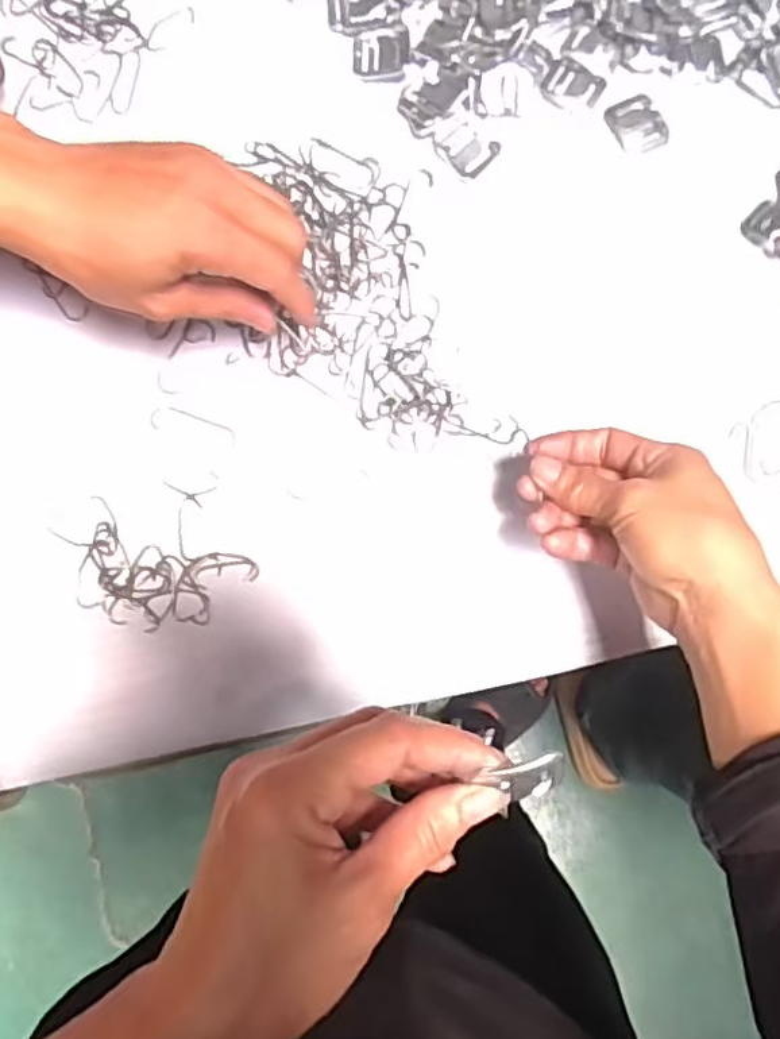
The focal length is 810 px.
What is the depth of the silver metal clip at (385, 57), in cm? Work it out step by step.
Edge pixels: (352, 53), (409, 53)
Actual size ≈ 3.3 cm
Size in pixels = 409 − 352 = 57 px
Distance from the camera = focal length × actual size ÷ size in pixels = 810 × 3.3 ÷ 57 = 46.9 cm
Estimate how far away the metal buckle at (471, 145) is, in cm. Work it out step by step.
Edge pixels: (447, 119), (492, 161)
Actual size ≈ 3.5 cm
Size in pixels = √((492 − 447)² + (161 − 119)²) = 62 px
Distance from the camera = focal length × actual size ÷ size in pixels = 810 × 3.5 ÷ 62 = 45.7 cm
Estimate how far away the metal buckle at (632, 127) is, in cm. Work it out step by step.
Edge pixels: (623, 100), (650, 151)
Actual size ≈ 3.4 cm
Size in pixels = √((650 − 623)² + (151 − 100)²) = 58 px
Distance from the camera = focal length × actual size ÷ size in pixels = 810 × 3.4 ÷ 58 = 47.5 cm
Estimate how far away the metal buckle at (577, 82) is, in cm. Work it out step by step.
Edge pixels: (546, 72), (598, 102)
Actual size ≈ 3.5 cm
Size in pixels = √((598 − 546)² + (102 − 72)²) = 60 px
Distance from the camera = focal length × actual size ÷ size in pixels = 810 × 3.5 ÷ 60 = 47.2 cm
